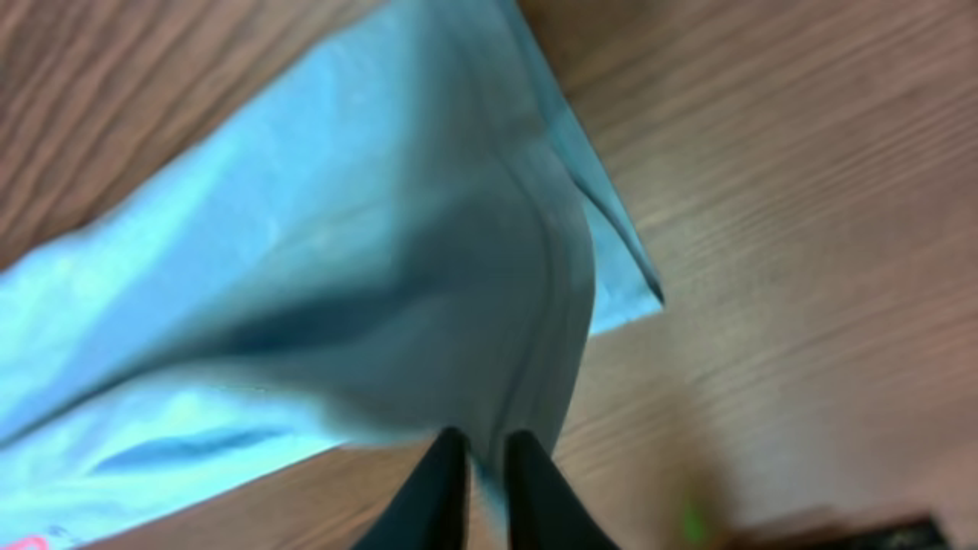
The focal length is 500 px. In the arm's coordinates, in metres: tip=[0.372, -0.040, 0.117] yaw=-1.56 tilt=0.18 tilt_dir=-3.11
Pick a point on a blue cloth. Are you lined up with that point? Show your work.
Blue cloth: at (324, 297)
Where the gripper would land: (485, 186)
Offset right in the picture ≈ -0.073 m
Offset up in the picture ≈ -0.056 m
Picture right, in the arm's axes = (cos(yaw), sin(yaw)) = (cos(-1.56), sin(-1.56)) = (0.011, -1.000)
Picture up, in the arm's axes = (-sin(yaw), cos(yaw)) = (1.000, 0.011)
Move = offset right × picture right + offset up × picture up = -0.073 × (0.011, -1.000) + (-0.056) × (1.000, 0.011) = (-0.057, 0.072) m
Goal = tip + move = (0.372, -0.040) + (-0.057, 0.072) = (0.315, 0.032) m
Distance to move = √((-0.057)² + 0.072²) = 0.092 m
Lined up (within 0.02 m)? 0.092 ≥ 0.02, so no
